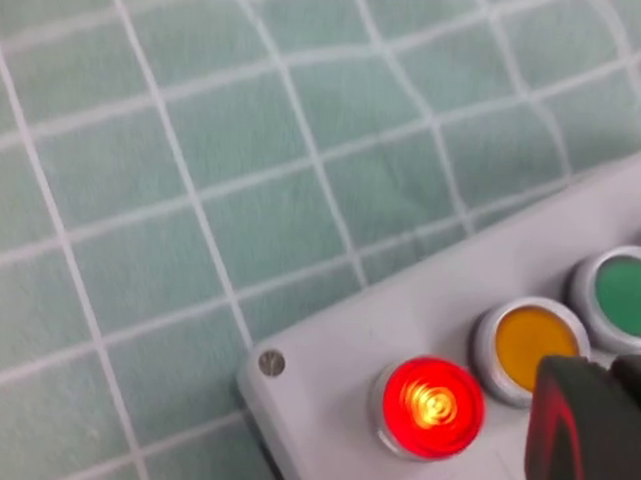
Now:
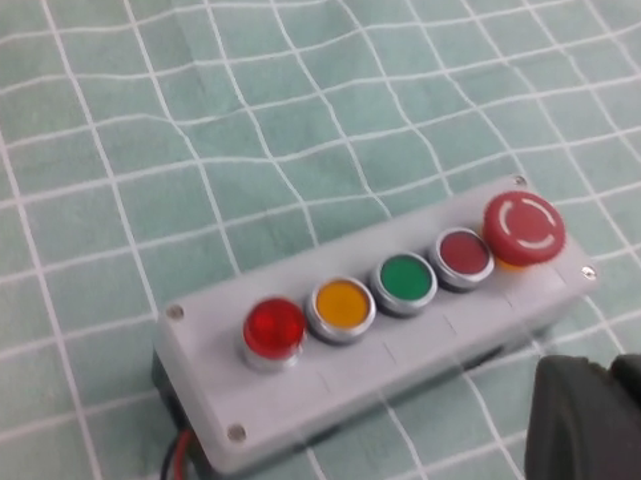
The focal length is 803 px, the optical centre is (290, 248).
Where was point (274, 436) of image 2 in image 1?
out of view
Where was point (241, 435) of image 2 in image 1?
out of view
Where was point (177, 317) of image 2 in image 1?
[276, 372]
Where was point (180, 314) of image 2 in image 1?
[279, 367]
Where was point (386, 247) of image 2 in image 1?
[588, 232]
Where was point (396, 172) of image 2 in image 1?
[563, 60]
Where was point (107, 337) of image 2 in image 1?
[165, 338]
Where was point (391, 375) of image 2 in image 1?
hidden
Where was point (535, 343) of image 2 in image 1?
out of view
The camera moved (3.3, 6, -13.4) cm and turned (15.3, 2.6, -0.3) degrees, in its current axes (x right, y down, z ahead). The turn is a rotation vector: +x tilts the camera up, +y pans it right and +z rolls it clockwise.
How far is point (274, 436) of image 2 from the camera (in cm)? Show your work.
Same point in image 1: out of view, so can't triangulate
Depth ≈ 31.9 cm
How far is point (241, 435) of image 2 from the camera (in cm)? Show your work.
Same point in image 1: out of view, so can't triangulate
Depth ≈ 31.4 cm
